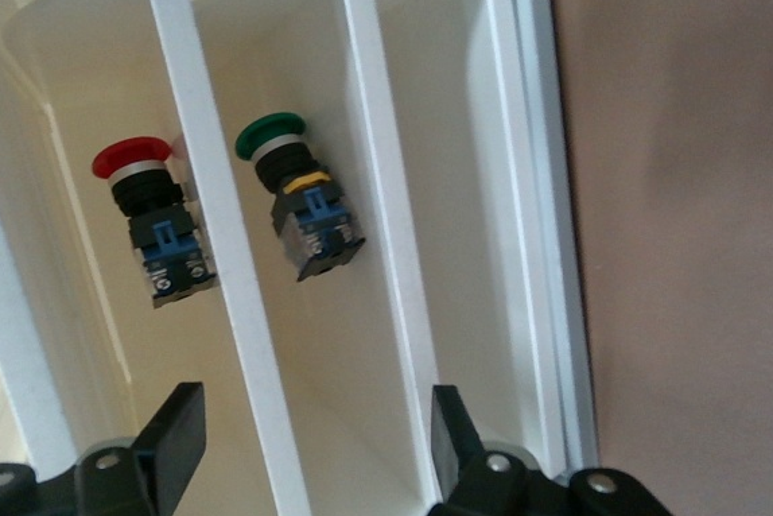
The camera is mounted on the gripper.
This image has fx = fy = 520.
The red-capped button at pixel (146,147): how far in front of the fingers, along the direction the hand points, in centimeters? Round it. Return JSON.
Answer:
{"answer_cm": 10}
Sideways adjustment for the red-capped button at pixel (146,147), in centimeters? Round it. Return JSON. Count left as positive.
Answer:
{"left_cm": 9}
